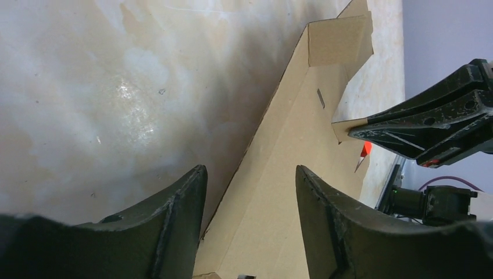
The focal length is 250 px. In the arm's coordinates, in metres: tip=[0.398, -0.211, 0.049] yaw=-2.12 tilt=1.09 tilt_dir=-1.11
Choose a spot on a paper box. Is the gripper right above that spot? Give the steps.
Paper box: at (250, 245)
Going straight down, the gripper lands at: (212, 166)
Offset right in the picture ≈ 0.031 m
Offset up in the picture ≈ -0.063 m
Picture right, in the arm's axes = (cos(yaw), sin(yaw)) = (cos(-2.12), sin(-2.12)) = (-0.522, -0.853)
Picture up, in the arm's axes = (-sin(yaw), cos(yaw)) = (0.853, -0.522)
Move = offset right · picture right + offset up · picture up = 0.031 · (-0.522, -0.853) + (-0.063) · (0.853, -0.522) = (-0.070, 0.006) m
New position = tip + move = (0.398, -0.211) + (-0.070, 0.006) = (0.328, -0.205) m
Distance to move = √((-0.070)² + 0.006²) = 0.070 m
Lined up (within 0.02 m)? 0.070 ≥ 0.02, so no
